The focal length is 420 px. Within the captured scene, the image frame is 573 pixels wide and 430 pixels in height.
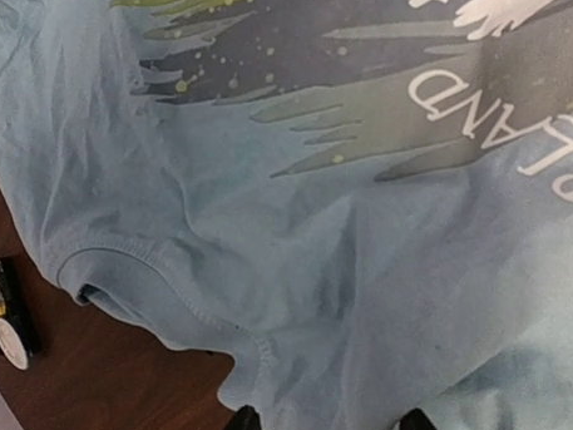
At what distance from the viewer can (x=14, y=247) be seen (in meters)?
0.251

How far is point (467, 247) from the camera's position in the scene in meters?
0.101

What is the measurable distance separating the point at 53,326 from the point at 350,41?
0.248 meters

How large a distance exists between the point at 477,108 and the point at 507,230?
39 millimetres

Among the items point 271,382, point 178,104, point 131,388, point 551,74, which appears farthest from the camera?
point 131,388

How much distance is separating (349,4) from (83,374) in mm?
257

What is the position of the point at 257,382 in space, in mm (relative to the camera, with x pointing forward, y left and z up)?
(140, 11, -59)

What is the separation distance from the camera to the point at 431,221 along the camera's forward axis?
11.1 centimetres

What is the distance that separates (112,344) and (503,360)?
0.201 metres

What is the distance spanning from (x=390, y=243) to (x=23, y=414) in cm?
37.7

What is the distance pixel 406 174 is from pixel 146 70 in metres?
0.114

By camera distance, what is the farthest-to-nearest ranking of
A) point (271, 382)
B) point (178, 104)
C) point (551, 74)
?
1. point (178, 104)
2. point (271, 382)
3. point (551, 74)

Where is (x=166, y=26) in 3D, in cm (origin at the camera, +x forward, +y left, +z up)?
(15.8, 5.1, 7.7)

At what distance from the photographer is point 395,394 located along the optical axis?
0.339ft

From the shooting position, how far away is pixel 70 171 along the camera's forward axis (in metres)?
0.193

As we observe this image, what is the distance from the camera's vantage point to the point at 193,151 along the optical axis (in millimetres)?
159

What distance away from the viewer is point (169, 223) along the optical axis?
0.541 feet

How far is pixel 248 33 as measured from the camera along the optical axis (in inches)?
5.71

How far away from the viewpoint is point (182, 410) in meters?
0.205

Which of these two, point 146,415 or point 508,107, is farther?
point 146,415

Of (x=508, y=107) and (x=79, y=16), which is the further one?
(x=79, y=16)

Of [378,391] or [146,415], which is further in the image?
[146,415]

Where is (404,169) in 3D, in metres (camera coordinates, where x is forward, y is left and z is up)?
(0.125, -0.036, 0.014)
